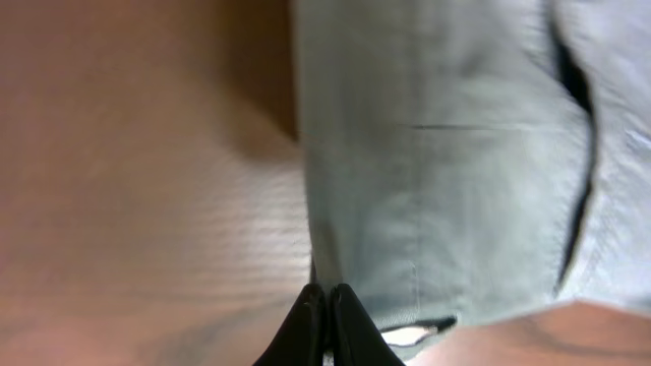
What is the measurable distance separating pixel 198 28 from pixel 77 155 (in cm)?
8.3

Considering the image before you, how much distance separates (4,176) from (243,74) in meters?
0.124

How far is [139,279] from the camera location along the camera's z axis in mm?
174

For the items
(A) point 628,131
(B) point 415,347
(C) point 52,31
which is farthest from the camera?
(B) point 415,347

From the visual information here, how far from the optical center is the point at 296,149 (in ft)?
0.521

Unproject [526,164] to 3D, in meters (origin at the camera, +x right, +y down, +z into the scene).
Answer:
(0.099, -0.010, 0.165)

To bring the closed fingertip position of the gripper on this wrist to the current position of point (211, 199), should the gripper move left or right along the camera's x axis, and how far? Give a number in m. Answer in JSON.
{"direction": "left", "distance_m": 0.057}

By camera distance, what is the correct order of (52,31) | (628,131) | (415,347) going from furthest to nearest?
1. (415,347)
2. (628,131)
3. (52,31)

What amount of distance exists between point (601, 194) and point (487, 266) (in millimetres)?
69

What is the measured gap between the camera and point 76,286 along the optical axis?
0.173 m

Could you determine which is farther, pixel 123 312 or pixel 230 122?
pixel 123 312

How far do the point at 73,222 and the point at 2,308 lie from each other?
0.066 m

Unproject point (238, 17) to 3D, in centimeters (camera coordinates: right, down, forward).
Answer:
(-3.9, -7.1, 14.1)

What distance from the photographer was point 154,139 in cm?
15.4

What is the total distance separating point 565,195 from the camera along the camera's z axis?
0.170 meters

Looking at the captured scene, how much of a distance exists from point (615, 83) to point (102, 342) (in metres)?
0.297

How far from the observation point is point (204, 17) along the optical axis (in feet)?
0.460

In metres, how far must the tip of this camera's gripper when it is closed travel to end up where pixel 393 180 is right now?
0.084

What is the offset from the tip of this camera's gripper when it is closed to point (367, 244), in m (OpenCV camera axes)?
(0.021, -0.002, 0.077)

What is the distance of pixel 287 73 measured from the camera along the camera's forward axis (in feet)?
0.488

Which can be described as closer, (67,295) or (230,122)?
(230,122)

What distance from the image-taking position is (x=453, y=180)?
0.541ft

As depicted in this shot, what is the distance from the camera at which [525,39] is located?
0.478ft

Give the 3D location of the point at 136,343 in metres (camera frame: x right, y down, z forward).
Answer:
(-0.108, 0.090, 0.185)

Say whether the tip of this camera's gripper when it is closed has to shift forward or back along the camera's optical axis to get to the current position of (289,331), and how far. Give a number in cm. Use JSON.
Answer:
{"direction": "back", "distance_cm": 3.1}

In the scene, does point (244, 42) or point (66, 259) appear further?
point (66, 259)

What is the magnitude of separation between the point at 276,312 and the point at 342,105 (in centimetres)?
11.8
